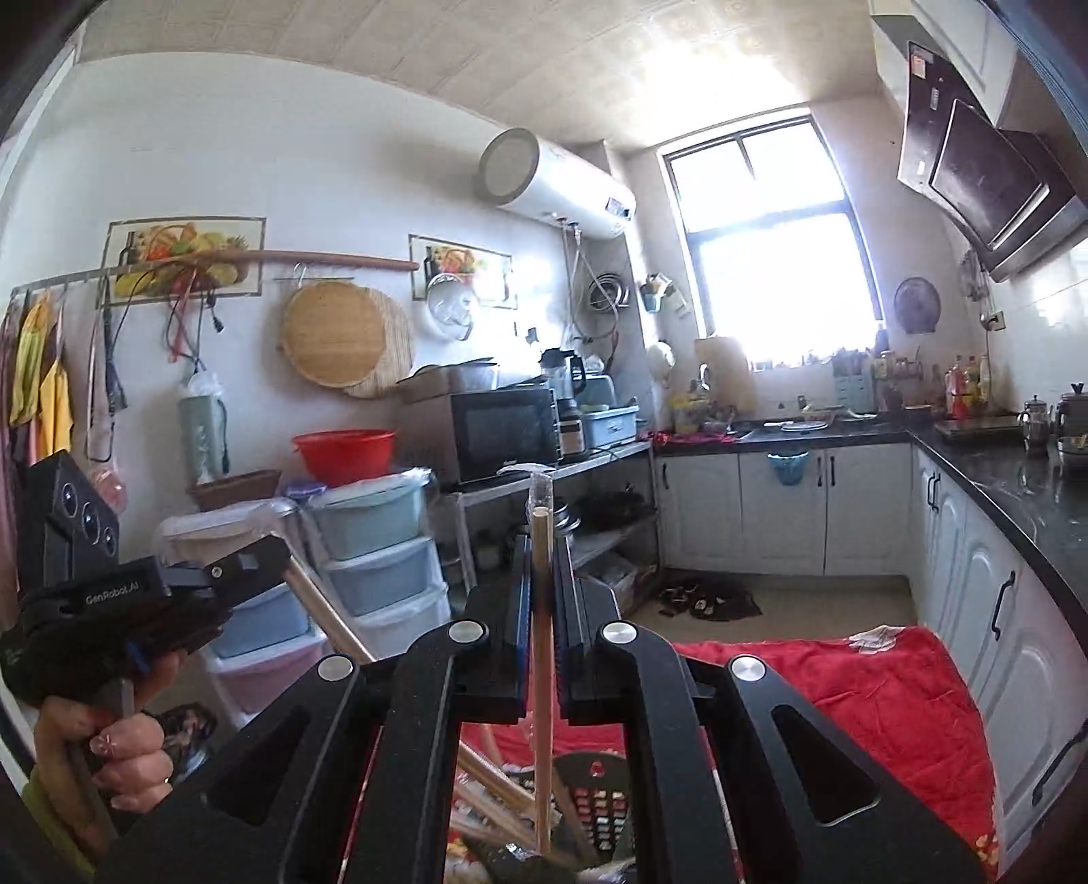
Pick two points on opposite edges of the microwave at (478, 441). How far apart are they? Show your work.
Real span: about 25.5 cm
Edge pixels: (473, 392), (482, 478)
Span in the image = sqrt((482 - 473)^2 + (478 - 392)^2) = 86 px
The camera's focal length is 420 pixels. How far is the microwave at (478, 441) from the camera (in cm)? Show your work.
Distance from the camera = focal length * real span / span in the image = 420 * 25.5 / 86 = 124.5 cm
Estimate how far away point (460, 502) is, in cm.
112.1
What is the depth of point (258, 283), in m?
1.024
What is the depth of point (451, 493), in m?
1.137
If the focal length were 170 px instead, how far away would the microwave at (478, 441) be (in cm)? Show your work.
Distance from the camera = focal length * real span / span in the image = 170 * 25.5 / 86 = 50.4 cm
